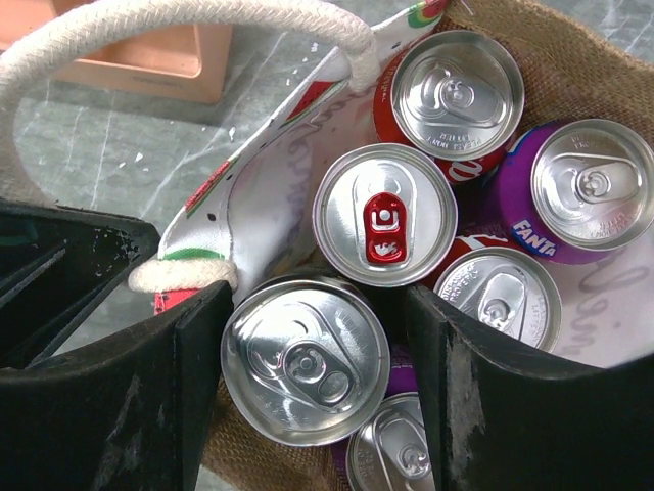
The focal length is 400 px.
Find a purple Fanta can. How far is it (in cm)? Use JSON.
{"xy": [568, 193], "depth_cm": 16.1}
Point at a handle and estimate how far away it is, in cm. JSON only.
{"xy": [96, 25], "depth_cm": 10.4}
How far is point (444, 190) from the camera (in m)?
0.143
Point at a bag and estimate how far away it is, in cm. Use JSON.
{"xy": [577, 76], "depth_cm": 14.8}
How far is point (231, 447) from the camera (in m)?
0.135
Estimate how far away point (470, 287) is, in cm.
16.0
